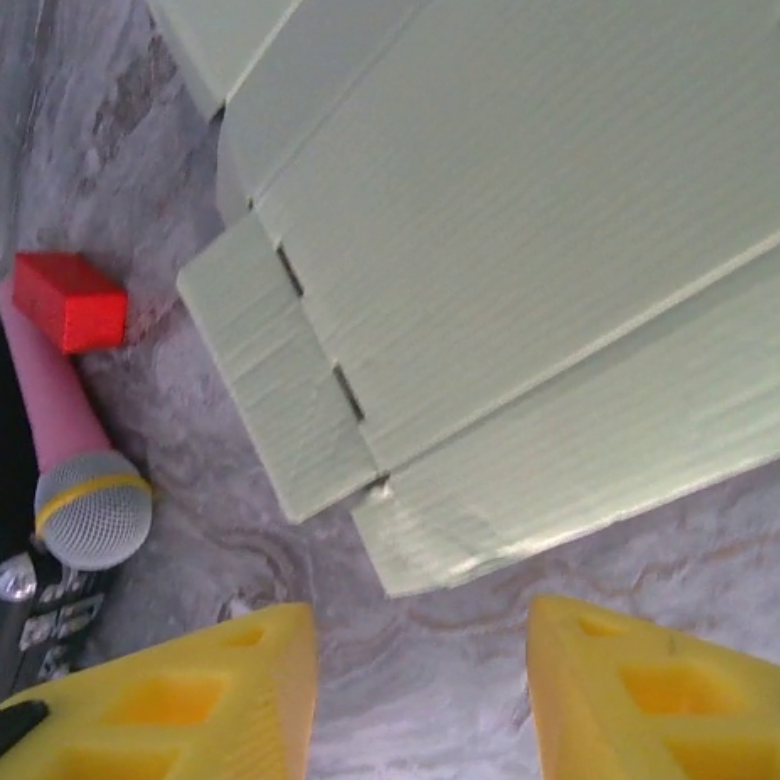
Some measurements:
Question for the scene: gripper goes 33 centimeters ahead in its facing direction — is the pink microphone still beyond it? no
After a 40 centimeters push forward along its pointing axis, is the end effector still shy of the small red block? no
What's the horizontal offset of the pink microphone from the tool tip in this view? left: 15.9 centimeters
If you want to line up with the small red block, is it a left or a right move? left
